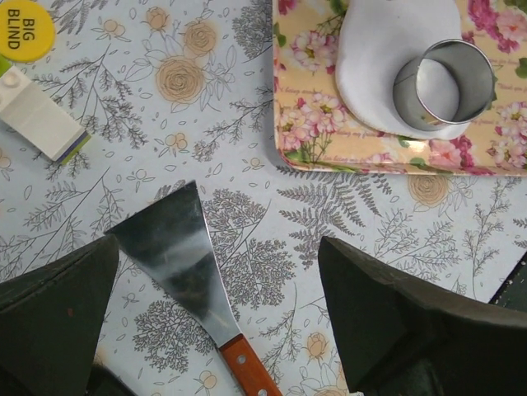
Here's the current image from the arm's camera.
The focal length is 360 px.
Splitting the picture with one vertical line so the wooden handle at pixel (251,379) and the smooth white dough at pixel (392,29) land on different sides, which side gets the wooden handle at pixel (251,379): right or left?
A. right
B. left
B
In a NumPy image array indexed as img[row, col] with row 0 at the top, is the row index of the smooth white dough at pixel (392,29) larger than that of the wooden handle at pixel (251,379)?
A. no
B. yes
A
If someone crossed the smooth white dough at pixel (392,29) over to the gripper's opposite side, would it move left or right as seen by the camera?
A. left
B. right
A
